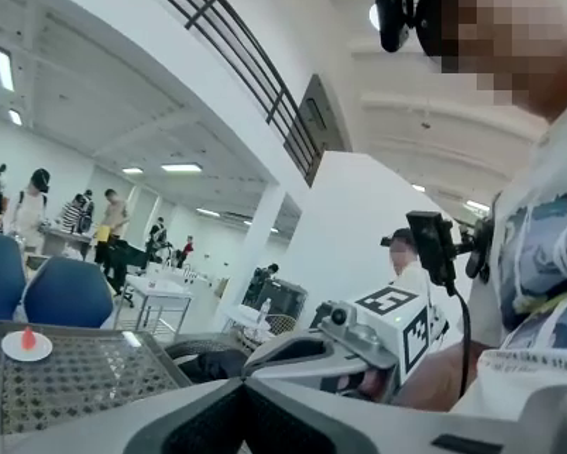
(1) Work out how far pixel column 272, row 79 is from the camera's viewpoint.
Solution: 2.89 metres
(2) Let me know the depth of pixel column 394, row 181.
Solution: 3.49 metres
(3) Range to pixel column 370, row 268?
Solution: 3.14 metres
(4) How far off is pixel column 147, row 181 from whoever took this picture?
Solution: 5.32 metres
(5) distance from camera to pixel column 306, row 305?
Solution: 3.25 metres
